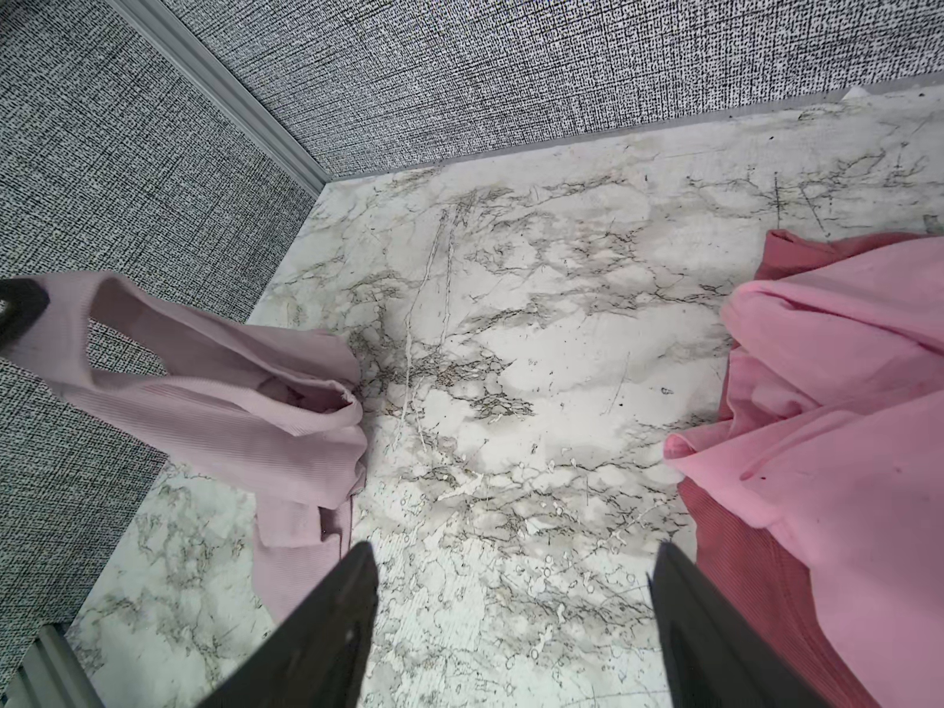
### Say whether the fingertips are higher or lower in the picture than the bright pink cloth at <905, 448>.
In the picture, the fingertips appear lower than the bright pink cloth at <905, 448>.

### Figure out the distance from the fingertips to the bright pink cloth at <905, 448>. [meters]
0.165 m, roughly.

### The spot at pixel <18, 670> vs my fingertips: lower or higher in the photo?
The spot at pixel <18, 670> is lower in the photo.

